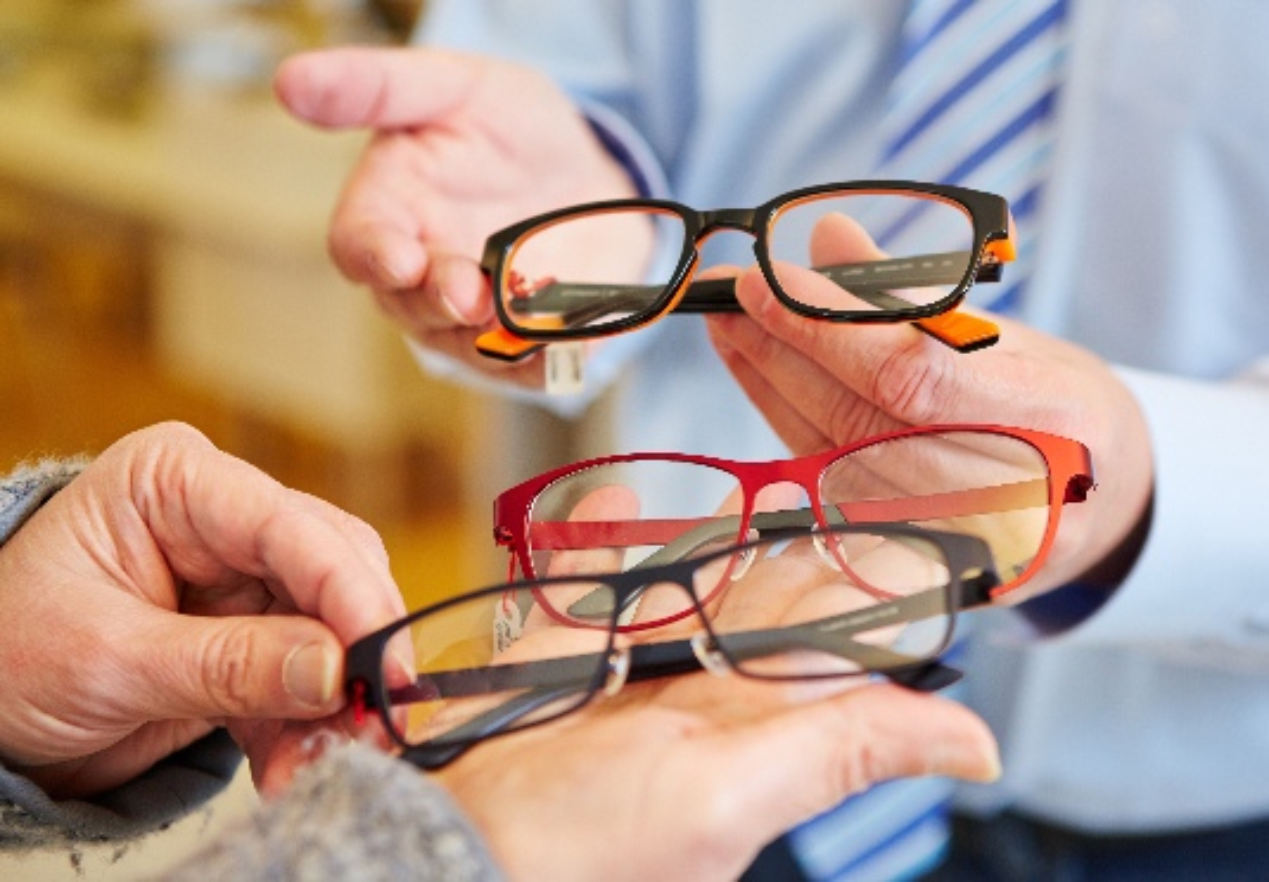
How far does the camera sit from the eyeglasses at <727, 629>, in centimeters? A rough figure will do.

47 centimeters

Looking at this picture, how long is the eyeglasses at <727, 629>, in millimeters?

136 millimeters

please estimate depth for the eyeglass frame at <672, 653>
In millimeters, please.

470 millimeters

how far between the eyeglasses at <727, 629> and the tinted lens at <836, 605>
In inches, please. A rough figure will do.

1 inch

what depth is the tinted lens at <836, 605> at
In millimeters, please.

471 millimeters

